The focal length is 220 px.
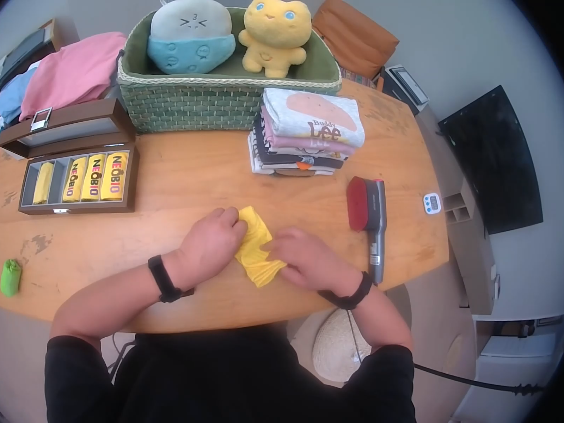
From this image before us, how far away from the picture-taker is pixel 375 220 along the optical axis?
45.8 cm

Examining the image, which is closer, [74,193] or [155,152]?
[74,193]

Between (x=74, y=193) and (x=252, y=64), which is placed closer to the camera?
(x=74, y=193)

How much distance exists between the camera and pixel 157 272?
0.839 ft

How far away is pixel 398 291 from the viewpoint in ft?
5.085

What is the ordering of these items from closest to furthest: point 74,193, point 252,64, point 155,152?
point 74,193 → point 155,152 → point 252,64

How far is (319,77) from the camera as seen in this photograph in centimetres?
41.3

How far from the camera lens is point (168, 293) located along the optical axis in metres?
0.256

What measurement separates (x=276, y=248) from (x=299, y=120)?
20.8cm

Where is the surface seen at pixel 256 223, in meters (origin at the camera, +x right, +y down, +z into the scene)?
(-0.047, 0.022, 0.397)

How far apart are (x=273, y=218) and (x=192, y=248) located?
0.601 ft

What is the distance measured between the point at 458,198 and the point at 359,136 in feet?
6.771

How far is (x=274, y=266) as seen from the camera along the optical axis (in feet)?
1.153

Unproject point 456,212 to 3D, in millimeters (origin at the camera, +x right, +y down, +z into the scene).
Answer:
(1785, -4, 1665)

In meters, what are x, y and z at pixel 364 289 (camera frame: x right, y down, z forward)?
(0.150, 0.137, 0.347)

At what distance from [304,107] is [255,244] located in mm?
251

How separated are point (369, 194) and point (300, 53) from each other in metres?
0.379

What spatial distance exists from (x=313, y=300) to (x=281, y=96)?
387 millimetres

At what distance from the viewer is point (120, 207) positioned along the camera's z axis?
28.8cm

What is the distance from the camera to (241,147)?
1.431ft

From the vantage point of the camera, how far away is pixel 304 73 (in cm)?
45.9

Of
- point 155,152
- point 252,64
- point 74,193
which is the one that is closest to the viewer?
point 74,193
